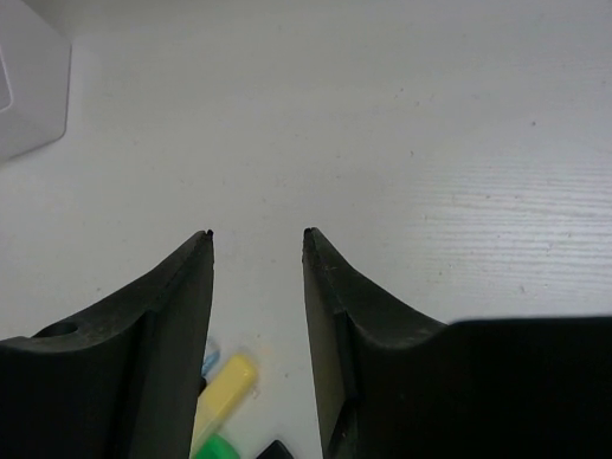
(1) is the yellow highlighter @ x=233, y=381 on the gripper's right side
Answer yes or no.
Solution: no
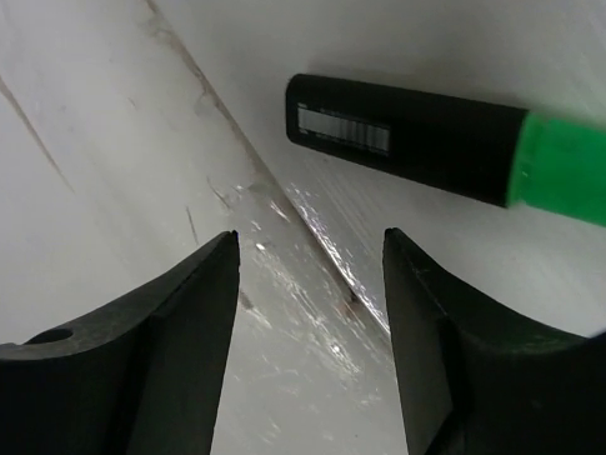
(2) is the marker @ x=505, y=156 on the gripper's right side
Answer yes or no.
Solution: yes
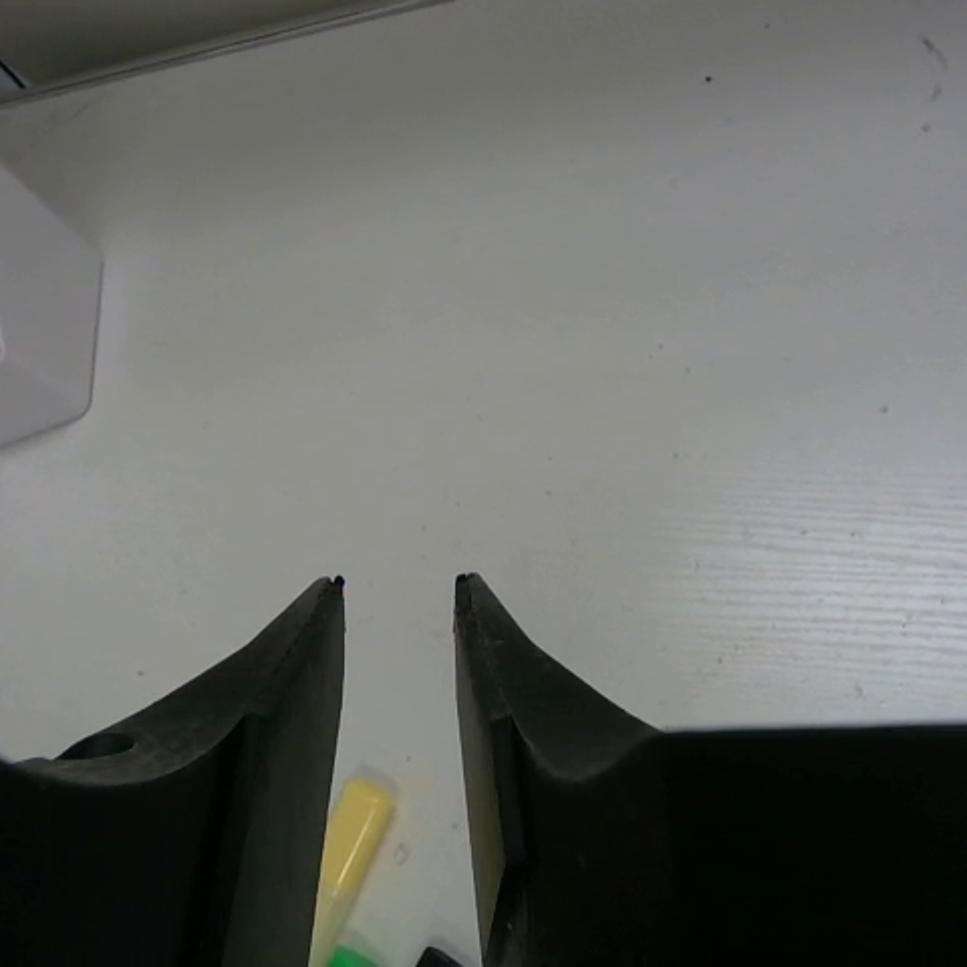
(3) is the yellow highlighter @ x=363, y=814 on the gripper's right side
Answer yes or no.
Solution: no
